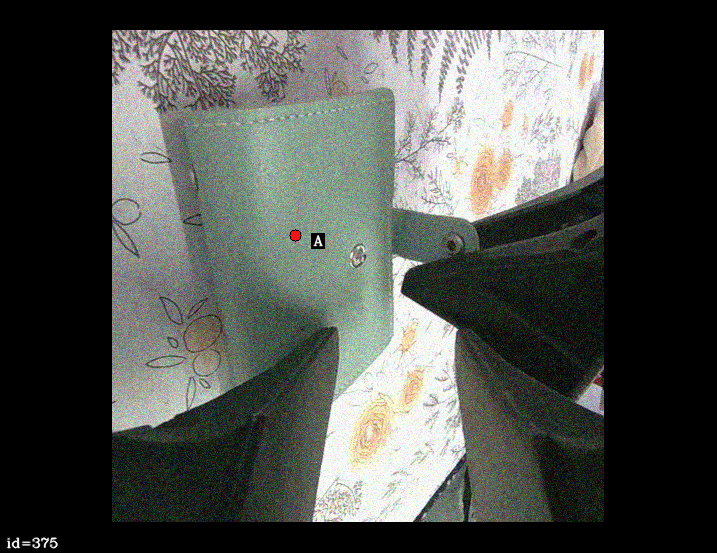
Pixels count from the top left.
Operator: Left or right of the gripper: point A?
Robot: Left.
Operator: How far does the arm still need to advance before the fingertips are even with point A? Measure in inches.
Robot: 0.4 in.
